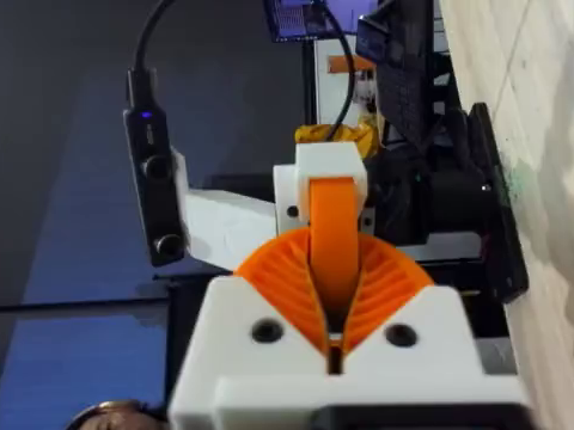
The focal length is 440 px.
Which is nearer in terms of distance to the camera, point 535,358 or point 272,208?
point 272,208

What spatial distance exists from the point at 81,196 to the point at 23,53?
3.606 ft

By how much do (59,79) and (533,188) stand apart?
307.3 cm

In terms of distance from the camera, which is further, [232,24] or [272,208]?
[232,24]

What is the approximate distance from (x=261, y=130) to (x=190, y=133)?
41.1 centimetres

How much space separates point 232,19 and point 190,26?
0.870 ft

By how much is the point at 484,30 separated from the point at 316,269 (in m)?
0.404

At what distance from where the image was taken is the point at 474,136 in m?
0.447

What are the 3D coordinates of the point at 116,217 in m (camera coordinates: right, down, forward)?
(-0.936, 0.016, 2.509)

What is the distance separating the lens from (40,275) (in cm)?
243.7

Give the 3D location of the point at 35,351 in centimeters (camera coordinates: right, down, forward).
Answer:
(-126.3, 69.2, 233.2)

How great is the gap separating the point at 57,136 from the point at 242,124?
3.601 ft

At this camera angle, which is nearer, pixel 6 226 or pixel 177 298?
pixel 177 298

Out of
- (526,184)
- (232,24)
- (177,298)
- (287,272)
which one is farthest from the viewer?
(232,24)

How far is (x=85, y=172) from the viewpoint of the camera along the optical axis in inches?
102.86

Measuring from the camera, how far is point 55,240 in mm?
2487

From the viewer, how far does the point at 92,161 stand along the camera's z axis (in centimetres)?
263.6

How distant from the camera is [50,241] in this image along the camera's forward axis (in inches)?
97.99

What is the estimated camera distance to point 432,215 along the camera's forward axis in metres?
0.401

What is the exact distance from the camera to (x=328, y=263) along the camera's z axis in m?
0.139

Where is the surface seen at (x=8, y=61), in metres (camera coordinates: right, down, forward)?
(-1.725, -0.961, 2.868)

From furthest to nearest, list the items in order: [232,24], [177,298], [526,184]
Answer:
[232,24] → [177,298] → [526,184]

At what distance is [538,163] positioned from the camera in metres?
0.331
